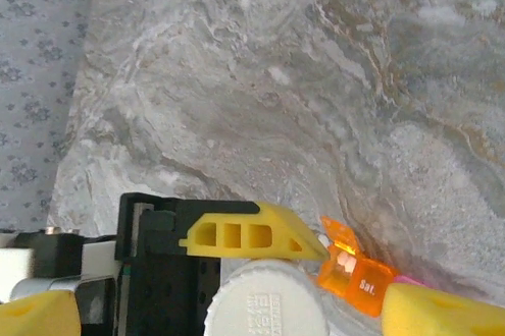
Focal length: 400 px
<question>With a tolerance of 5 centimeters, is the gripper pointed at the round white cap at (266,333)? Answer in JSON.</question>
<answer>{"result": true}</answer>
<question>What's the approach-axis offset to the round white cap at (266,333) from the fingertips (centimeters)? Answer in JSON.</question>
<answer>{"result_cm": 2}</answer>
